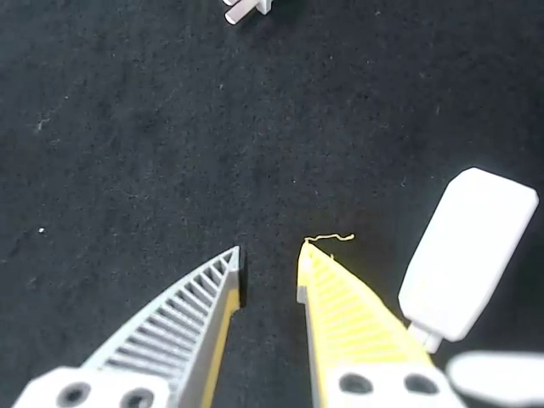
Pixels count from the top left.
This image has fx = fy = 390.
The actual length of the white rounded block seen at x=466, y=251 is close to 5.0cm.
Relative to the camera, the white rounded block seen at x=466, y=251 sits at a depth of 11.3cm.
